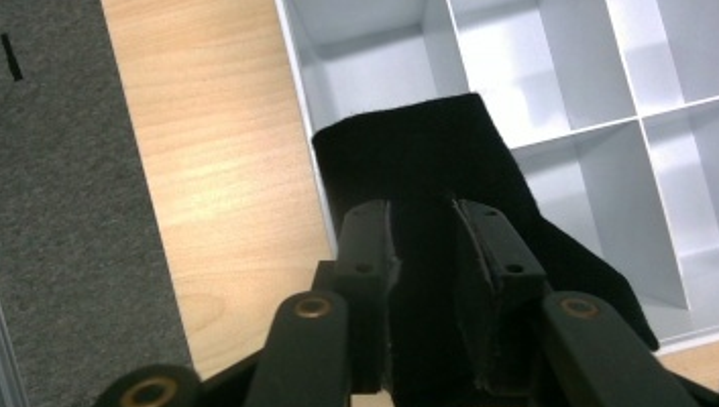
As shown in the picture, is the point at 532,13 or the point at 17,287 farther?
the point at 17,287

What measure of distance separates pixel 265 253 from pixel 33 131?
0.867 metres

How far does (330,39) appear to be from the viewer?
21.1 cm

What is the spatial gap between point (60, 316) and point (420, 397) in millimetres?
963

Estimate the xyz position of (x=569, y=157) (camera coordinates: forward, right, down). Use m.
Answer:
(0.220, 0.107, -0.023)

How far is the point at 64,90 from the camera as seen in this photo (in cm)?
85.8

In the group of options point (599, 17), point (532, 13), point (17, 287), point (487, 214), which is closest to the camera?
point (487, 214)

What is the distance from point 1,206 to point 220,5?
2.883 feet

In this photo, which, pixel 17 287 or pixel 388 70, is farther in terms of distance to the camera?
pixel 17 287

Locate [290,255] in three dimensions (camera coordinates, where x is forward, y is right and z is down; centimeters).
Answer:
(22.1, -3.4, 2.6)

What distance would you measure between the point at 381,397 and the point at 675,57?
228 millimetres

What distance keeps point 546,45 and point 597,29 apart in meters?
0.047

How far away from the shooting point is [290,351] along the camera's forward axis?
61 mm

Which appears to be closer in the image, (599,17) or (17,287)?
(599,17)

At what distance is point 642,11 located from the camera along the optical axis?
22.2cm

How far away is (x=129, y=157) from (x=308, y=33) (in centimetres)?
76.2

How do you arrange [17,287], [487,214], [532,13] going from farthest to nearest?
1. [17,287]
2. [532,13]
3. [487,214]

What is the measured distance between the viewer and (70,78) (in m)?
0.859

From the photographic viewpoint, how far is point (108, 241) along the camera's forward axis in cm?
84.4

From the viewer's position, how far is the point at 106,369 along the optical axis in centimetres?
85.1

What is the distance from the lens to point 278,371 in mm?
58

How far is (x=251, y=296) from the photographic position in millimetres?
221

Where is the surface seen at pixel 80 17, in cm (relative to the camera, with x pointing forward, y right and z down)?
(86.6, -53.1, -35.5)
